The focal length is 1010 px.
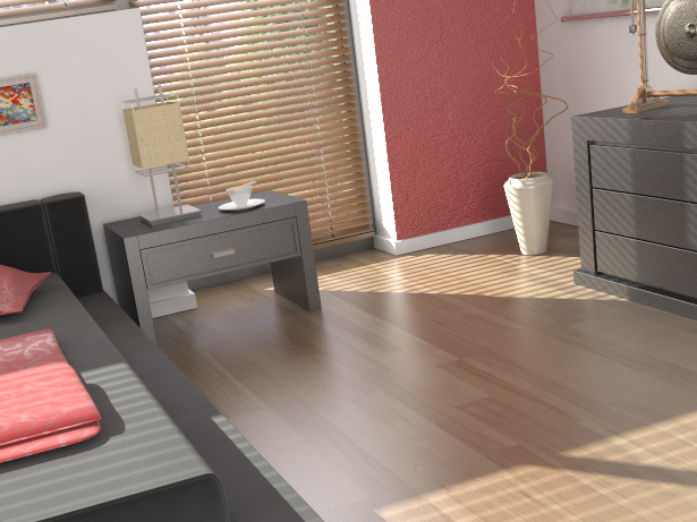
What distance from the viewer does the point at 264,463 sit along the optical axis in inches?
81.4

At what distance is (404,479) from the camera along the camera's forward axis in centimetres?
235

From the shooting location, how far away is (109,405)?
216 centimetres

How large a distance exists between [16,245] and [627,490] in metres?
2.35

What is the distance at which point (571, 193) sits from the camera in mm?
4654

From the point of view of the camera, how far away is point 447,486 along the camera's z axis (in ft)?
7.51

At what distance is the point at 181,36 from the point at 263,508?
2.81 m

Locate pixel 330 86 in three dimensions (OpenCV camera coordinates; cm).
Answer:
(-8, -77, 448)

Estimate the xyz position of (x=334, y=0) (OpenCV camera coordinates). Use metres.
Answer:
(-0.06, -1.13, 4.43)

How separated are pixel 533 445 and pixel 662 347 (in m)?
0.75

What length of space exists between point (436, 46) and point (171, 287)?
1562 mm

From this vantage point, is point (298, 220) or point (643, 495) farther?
point (298, 220)

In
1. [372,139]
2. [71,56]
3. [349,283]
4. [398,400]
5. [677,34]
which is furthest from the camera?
[372,139]

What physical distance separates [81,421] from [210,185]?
7.91 ft

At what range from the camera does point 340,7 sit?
445 cm

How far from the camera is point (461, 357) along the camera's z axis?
312cm

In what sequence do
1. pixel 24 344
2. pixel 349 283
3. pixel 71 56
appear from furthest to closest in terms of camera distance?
1. pixel 349 283
2. pixel 71 56
3. pixel 24 344

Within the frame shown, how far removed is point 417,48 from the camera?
442 centimetres

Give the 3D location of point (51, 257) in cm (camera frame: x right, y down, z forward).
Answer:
(-110, -1, 365)

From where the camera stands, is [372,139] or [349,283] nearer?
[349,283]

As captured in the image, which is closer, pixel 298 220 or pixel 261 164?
pixel 298 220

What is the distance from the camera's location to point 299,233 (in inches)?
148

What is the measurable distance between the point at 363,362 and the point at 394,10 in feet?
5.97
